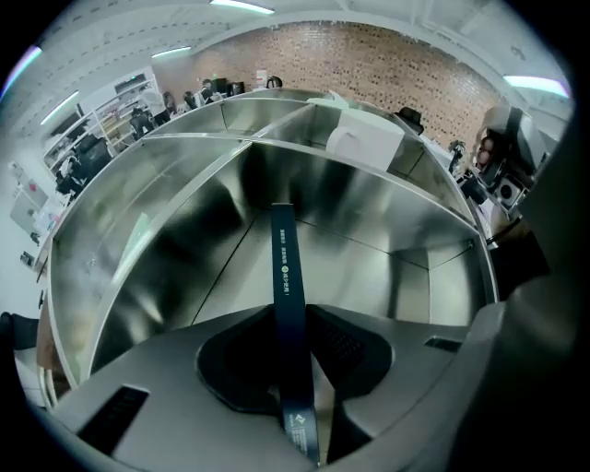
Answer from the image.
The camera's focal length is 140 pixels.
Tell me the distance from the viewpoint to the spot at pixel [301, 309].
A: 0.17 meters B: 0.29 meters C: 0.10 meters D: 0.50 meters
C
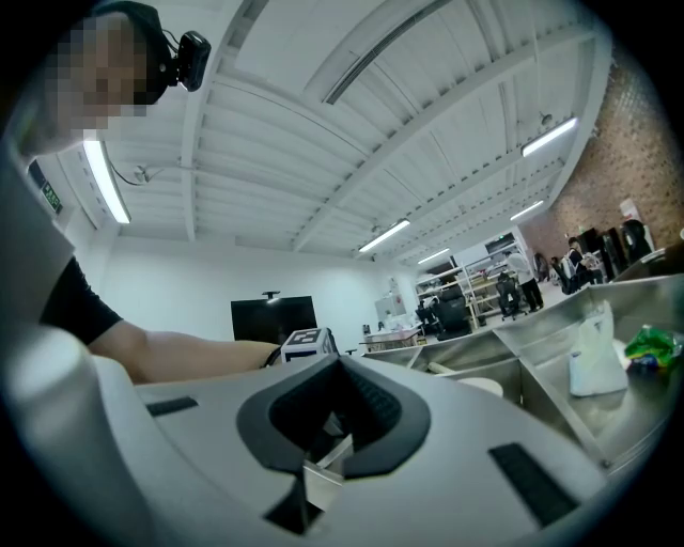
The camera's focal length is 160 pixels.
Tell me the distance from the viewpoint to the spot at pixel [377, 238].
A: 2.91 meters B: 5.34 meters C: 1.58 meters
A
